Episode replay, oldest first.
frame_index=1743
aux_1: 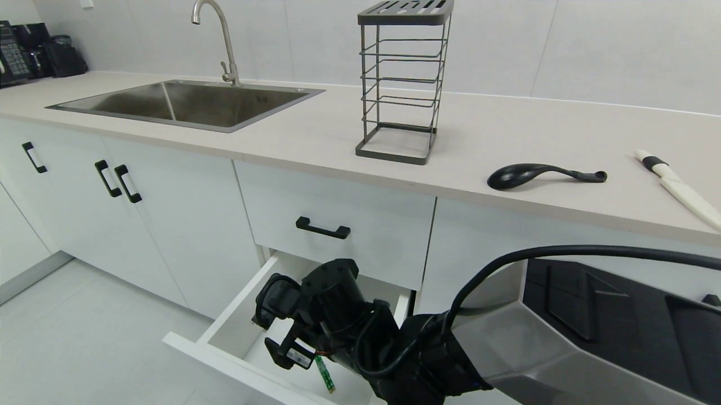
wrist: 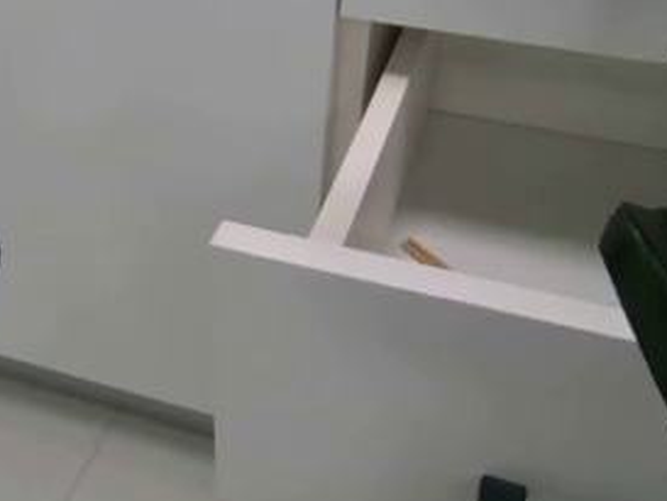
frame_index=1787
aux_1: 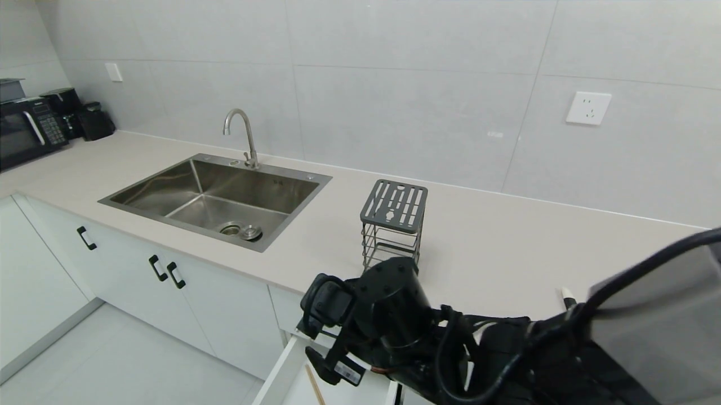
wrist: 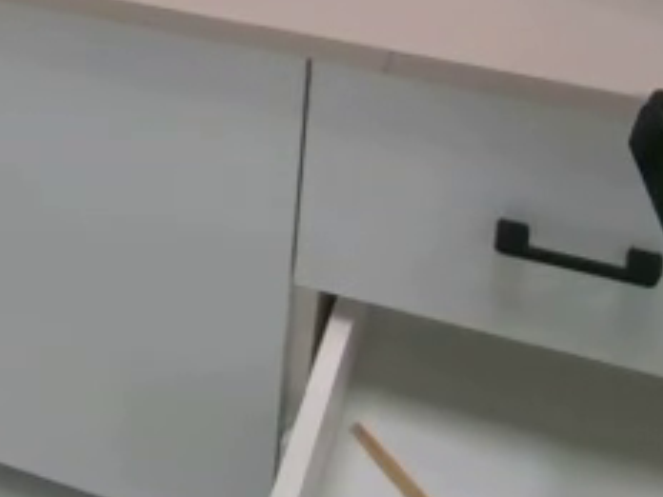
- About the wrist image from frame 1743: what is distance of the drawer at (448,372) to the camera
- 33.9 cm.
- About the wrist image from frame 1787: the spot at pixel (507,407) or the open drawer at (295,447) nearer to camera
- The open drawer at (295,447).
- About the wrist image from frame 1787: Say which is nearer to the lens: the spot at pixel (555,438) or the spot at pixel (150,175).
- The spot at pixel (150,175).
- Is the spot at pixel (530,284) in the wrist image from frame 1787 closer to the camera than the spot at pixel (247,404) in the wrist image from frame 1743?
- No.
